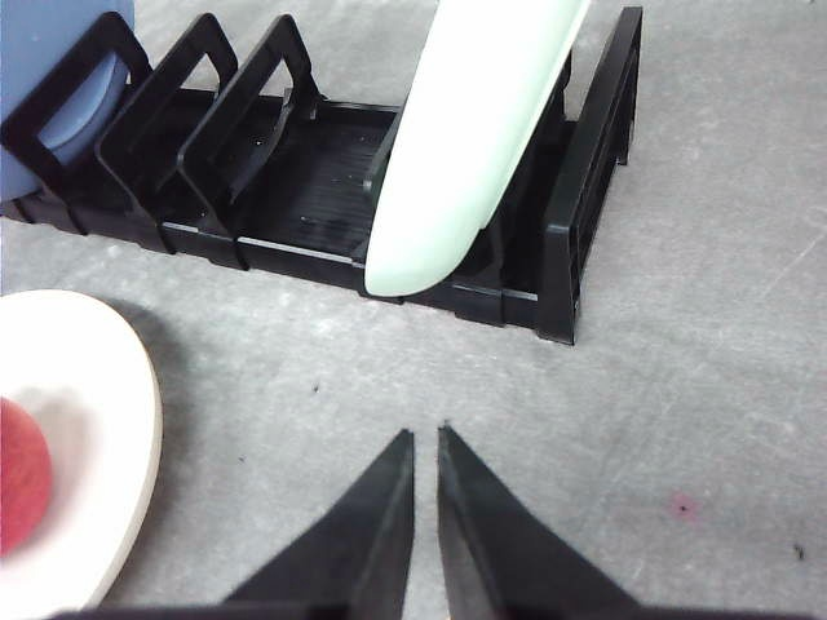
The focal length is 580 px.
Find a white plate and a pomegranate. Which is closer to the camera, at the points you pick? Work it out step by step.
White plate: pixel (110, 428), depth ≈ 27.8 cm
Pomegranate: pixel (20, 491), depth ≈ 23.9 cm
Depths: 23.9 < 27.8
Closer to the camera: pomegranate
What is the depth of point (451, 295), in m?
0.26
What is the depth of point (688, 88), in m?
0.32
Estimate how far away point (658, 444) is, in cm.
22.5
